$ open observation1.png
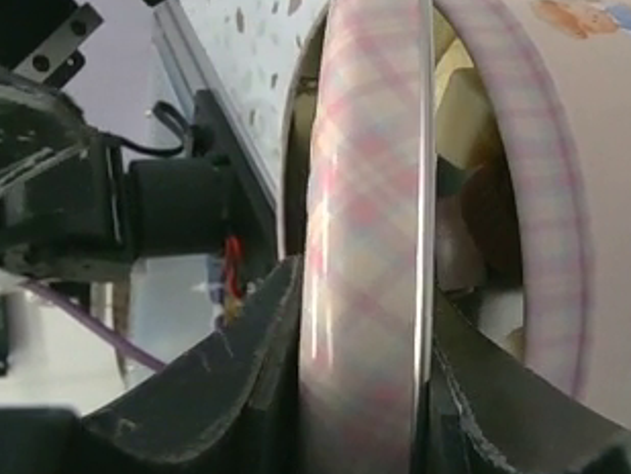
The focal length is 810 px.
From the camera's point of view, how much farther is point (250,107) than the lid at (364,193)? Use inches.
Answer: 16.2 inches
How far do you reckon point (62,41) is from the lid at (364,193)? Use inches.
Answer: 8.1 inches
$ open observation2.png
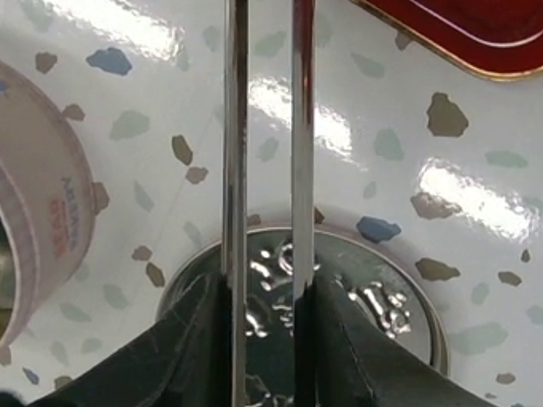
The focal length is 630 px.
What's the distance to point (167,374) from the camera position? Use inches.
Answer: 3.4 inches
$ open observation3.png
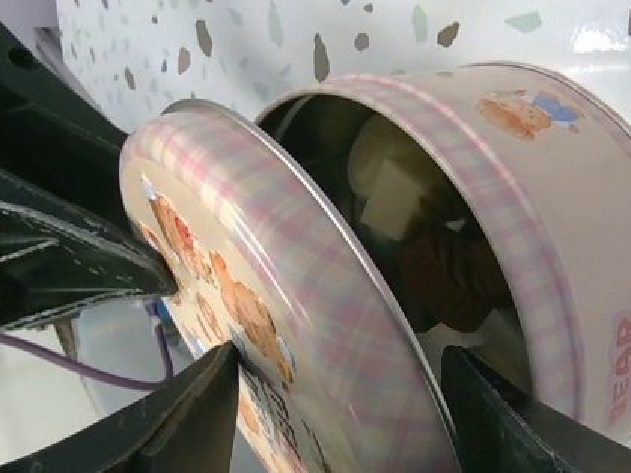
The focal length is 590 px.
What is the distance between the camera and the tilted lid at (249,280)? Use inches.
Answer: 4.3 inches
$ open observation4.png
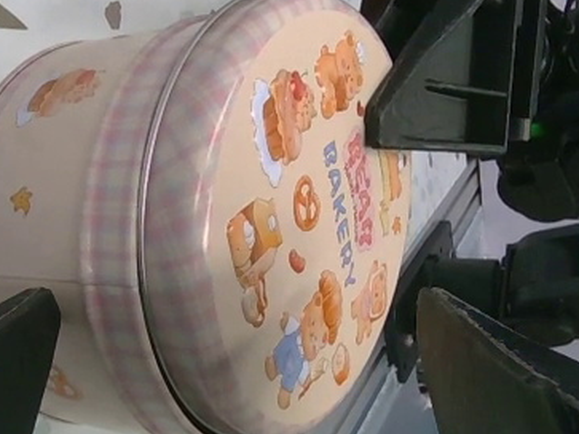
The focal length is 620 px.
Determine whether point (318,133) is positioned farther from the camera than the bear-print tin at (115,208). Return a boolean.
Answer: True
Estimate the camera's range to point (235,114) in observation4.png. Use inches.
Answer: 5.7 inches
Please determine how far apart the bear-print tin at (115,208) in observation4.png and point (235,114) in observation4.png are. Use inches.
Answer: 1.4 inches
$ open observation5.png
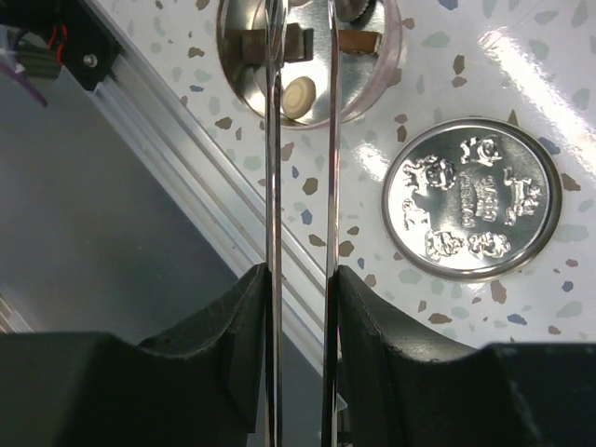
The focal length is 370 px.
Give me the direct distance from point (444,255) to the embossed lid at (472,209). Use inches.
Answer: 1.9 inches
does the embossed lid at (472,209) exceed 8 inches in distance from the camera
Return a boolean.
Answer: True
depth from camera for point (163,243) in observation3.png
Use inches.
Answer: 6.2 inches
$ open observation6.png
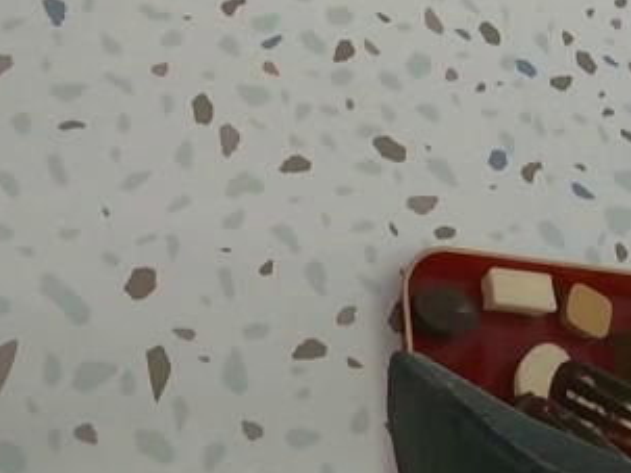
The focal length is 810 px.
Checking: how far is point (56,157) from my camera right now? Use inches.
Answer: 16.1 inches
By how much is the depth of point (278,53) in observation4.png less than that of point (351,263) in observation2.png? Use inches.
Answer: 4.8 inches
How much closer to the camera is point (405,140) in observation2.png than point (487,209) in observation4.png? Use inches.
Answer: 22.4 inches
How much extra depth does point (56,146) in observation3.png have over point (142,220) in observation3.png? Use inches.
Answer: 1.2 inches
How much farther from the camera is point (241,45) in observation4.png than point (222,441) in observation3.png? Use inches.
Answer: 1.1 inches
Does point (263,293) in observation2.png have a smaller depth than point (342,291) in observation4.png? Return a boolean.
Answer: False
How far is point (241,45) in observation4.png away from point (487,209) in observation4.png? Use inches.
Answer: 28.6 inches
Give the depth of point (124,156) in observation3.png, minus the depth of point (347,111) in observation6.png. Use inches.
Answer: -13.4 inches
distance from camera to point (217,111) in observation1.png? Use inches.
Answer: 21.9 inches
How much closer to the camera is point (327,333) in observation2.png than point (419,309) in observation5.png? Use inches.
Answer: 9.6 inches
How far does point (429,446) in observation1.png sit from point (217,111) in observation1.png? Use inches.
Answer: 18.9 inches
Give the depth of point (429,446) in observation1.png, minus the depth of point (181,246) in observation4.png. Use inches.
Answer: -1.7 inches
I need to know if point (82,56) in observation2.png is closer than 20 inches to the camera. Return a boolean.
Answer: True
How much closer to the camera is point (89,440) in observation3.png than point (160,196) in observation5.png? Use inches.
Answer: 13.5 inches
